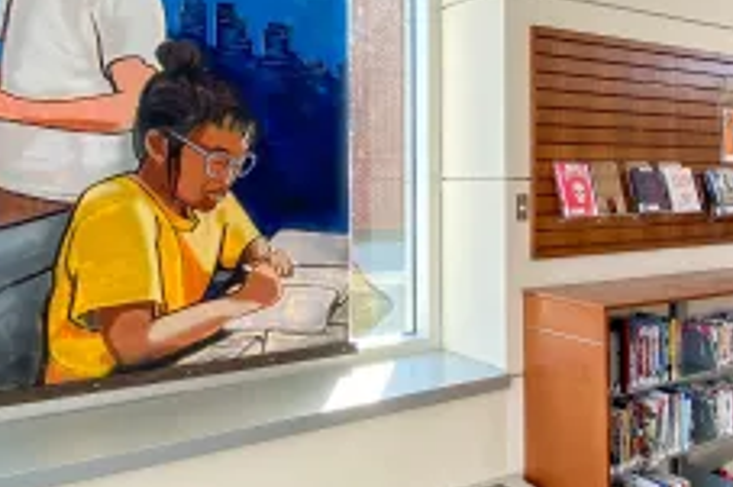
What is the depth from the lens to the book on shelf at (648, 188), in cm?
323.6
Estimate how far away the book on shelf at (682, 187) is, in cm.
336.3
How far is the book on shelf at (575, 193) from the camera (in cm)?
301.0
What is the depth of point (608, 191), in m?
3.158
